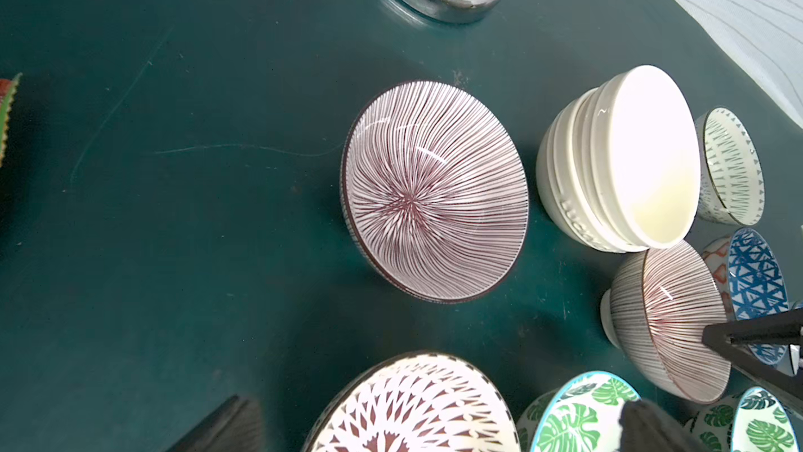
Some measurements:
gripper has to go left to reach the pink-striped bowl @ <661, 302>?
Answer:
no
How far does the hand have to reach forward to get level with the pink-striped bowl @ <661, 302>? (in meters) Tell me briefly.
Answer:
Estimated 0.173 m.
